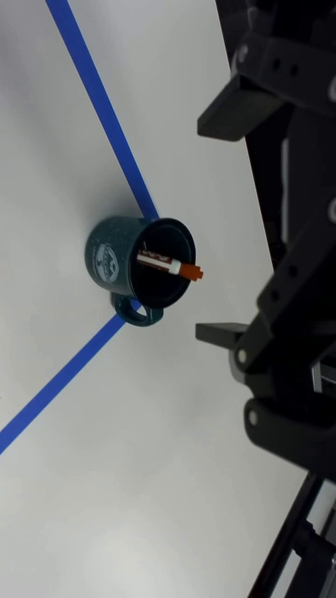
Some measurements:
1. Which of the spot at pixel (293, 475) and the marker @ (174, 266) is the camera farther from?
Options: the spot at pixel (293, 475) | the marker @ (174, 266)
the spot at pixel (293, 475)
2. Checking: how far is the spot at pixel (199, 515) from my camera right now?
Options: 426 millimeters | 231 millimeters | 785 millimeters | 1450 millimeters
785 millimeters
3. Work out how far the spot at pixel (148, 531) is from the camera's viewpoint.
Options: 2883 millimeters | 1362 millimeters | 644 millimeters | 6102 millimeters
644 millimeters
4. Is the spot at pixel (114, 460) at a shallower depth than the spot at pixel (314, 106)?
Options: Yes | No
No
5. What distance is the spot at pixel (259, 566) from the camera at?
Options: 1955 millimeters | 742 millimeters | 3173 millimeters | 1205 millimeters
1205 millimeters
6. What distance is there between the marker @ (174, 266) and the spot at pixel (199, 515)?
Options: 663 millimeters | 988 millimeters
663 millimeters
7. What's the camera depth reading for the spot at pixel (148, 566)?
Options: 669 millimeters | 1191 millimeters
669 millimeters
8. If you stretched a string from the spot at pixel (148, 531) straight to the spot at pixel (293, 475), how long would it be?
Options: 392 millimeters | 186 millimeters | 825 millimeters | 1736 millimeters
825 millimeters
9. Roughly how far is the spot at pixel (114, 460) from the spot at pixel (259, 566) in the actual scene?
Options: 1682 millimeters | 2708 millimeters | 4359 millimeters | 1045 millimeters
1045 millimeters
